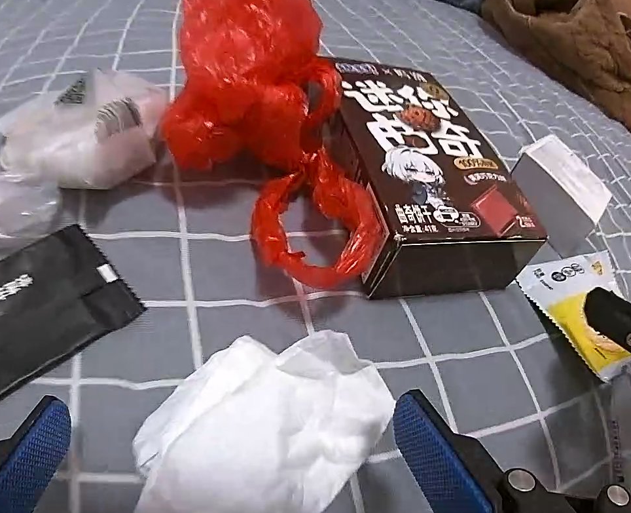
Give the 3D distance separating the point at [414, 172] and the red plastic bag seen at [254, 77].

About 82 millimetres apart.

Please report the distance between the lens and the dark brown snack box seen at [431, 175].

The depth is 179 millimetres.

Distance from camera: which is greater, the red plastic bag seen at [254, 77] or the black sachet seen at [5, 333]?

The red plastic bag is deeper.

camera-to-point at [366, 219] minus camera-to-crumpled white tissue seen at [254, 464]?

Roughly 52 millimetres farther from the camera.

